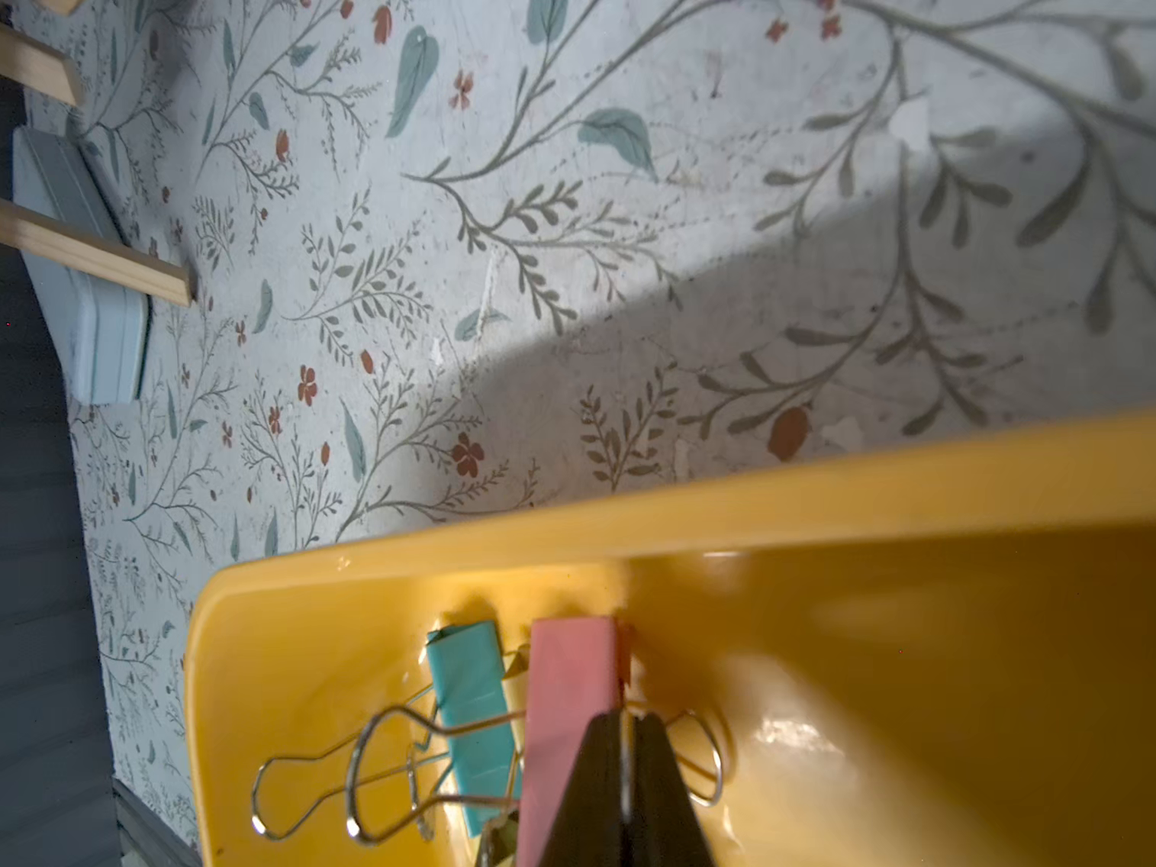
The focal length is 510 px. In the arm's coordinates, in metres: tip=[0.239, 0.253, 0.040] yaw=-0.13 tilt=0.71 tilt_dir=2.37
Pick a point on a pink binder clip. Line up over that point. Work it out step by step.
Pink binder clip: at (566, 713)
Going straight down, the gripper lands at: (701, 680)
Error right in the picture ≈ -0.014 m
Error up in the picture ≈ 0.002 m
Picture right, in the arm's axes = (cos(yaw), sin(yaw)) = (cos(-0.13), sin(-0.13)) = (0.992, -0.130)
Picture up, in the arm's axes = (-sin(yaw), cos(yaw)) = (0.130, 0.992)
Move = error right × picture right + error up × picture up = -0.014 × (0.992, -0.130) + 0.002 × (0.130, 0.992) = (-0.014, 0.004) m
New position = tip + move = (0.239, 0.253) + (-0.014, 0.004) = (0.225, 0.257) m
Distance to move = √((-0.014)² + 0.004²) = 0.015 m
Lined up already (within 0.02 m)? 0.015 < 0.02, so yes
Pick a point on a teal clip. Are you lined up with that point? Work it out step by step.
Teal clip: at (471, 713)
Going straight down, the gripper lands at: (701, 680)
Error right in the picture ≈ -0.065 m
Error up in the picture ≈ -0.023 m
Picture right, in the arm's axes = (cos(yaw), sin(yaw)) = (cos(-0.13), sin(-0.13)) = (0.992, -0.130)
Picture up, in the arm's axes = (-sin(yaw), cos(yaw)) = (0.130, 0.992)
Move = error right × picture right + error up × picture up = -0.065 × (0.992, -0.130) + (-0.023) × (0.130, 0.992) = (-0.067, -0.014) m
New position = tip + move = (0.239, 0.253) + (-0.067, -0.014) = (0.172, 0.239) m
Distance to move = √((-0.067)² + (-0.014)²) = 0.068 m
Lined up (within 0.02 m)? 0.068 ≥ 0.02, so no
